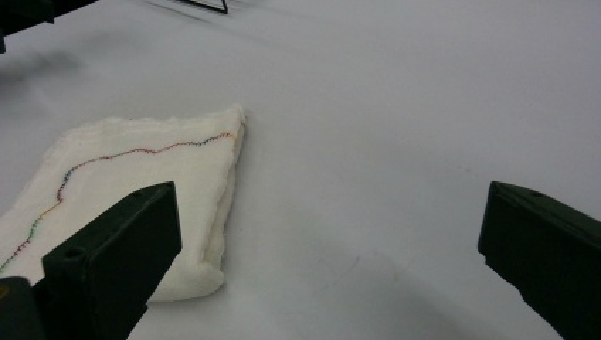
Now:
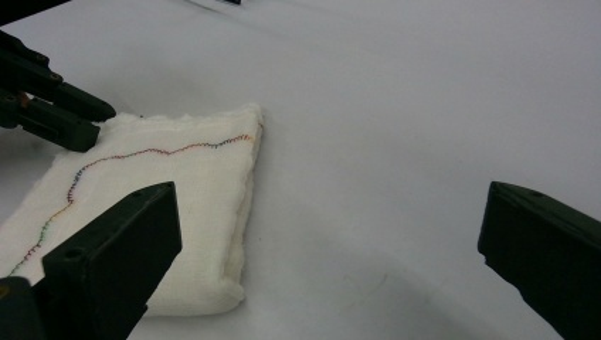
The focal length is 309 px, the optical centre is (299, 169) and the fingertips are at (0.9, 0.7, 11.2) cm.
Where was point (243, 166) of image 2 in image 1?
[224, 161]
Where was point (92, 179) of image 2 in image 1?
[81, 178]
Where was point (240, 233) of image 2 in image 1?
[221, 223]
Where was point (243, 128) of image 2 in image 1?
[226, 126]
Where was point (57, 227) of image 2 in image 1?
[47, 224]
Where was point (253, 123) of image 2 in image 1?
[234, 122]
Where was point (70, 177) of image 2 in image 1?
[59, 178]
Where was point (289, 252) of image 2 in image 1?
[268, 240]
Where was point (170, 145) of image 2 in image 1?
[157, 144]
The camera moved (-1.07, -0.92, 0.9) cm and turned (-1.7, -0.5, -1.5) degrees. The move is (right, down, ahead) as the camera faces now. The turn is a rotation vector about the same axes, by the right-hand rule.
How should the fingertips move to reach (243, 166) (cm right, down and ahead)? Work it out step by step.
In image 1: (224, 161)
Lens distortion: small
Without the rotation = (224, 161) rotated by (1.7, 0.5, 1.5) degrees = (227, 150)
Disparity in x = 227 - 243 = -16 px
Pixels from centre = 227 - 299 = -72 px
Depth = (focal length * move right - pixels from centre * move ahead) / disparity = (309 * (-1.07) - (-72) * 0.9) / (-16) = (-330.63 - (-64.8)) / (-16) = -265.83 / (-16) = 16.6 cm
Right of the camera = (x - centre x) * depth / focal length = (243 - 299) * 16.6 / 309 = -3.0 cm
Down from the camera = (y - centre y) * depth / focal length = (166 - 169) * 16.6 / 309 = -0.2 cm
Offset = (right, down, depth) - fingertips = (-3.0, -0.2, 16.6) - (0.9, 0.7, 11.2) = (-3.9, -0.9, 5.4) cm
Between the fingers? no
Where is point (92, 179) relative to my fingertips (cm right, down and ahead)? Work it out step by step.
In image 1: (81, 178)
Lens distortion: small
Without the rotation = (81, 178) rotated by (1.7, 0.5, 1.5) degrees = (85, 163)
Disparity in y = 163 - 179 = -16 px
Pixels from centre = 163 - 169 = -6 px
Depth = (focal length * move down - pixels from centre * move ahead) / disparity = (309 * (-0.92) - (-6) * 0.9) / (-16) = (-284.28 - (-5.4)) / (-16) = -278.88 / (-16) = 17.4 cm
Right of the camera: about -11.8 cm
Down from the camera: about 0.5 cm
Offset = (right, down, depth) - fingertips = (-11.8, 0.5, 17.4) - (0.9, 0.7, 11.2) = (-12.7, -0.2, 6.2) cm
Between the fingers? no
